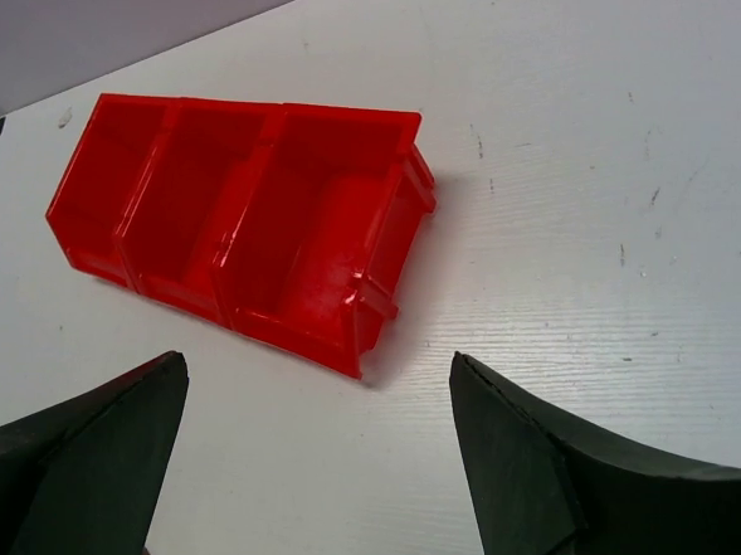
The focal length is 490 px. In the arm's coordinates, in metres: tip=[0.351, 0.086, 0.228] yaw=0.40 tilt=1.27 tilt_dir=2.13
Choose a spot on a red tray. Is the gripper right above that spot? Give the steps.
Red tray: at (261, 219)
Spot straight below the gripper: (473, 433)
Error right in the image ≈ -0.134 m
Error up in the image ≈ 0.160 m
Image right, in the arm's axes = (cos(yaw), sin(yaw)) = (cos(0.40), sin(0.40)) = (0.921, 0.389)
Image up, in the arm's axes = (-sin(yaw), cos(yaw)) = (-0.389, 0.921)
Move = error right × image right + error up × image up = -0.134 × (0.921, 0.389) + 0.160 × (-0.389, 0.921) = (-0.186, 0.095) m
Goal = tip + move = (0.351, 0.086) + (-0.186, 0.095) = (0.165, 0.181) m
Distance to move = √((-0.186)² + 0.095²) = 0.209 m
Lined up (within 0.02 m)? 0.209 ≥ 0.02, so no
